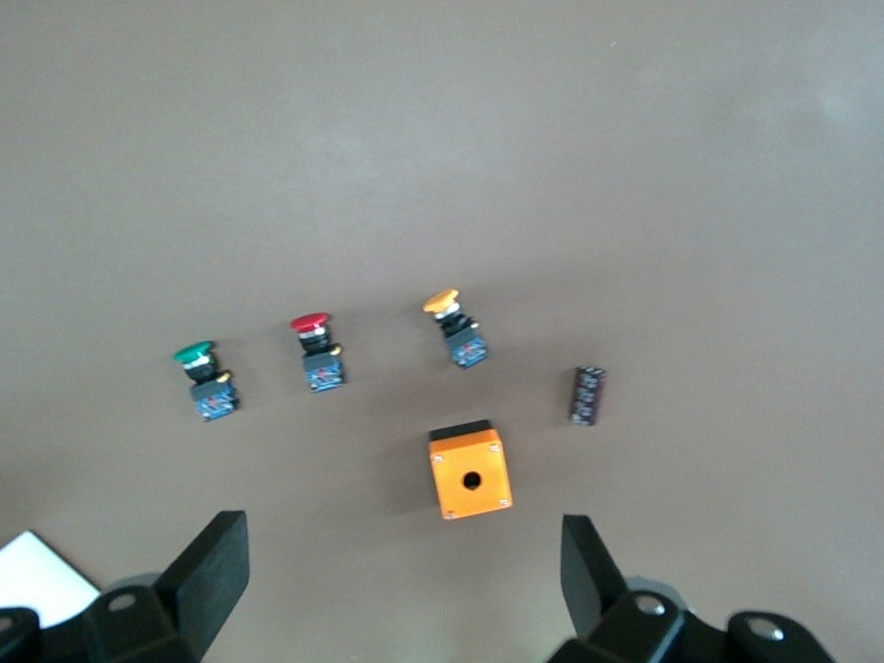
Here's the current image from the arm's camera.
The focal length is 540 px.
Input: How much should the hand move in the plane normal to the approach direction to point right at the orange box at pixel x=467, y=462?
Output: right by 3.7 cm and down by 11.8 cm
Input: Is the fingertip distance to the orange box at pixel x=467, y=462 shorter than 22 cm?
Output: no
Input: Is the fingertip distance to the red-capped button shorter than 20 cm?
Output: no
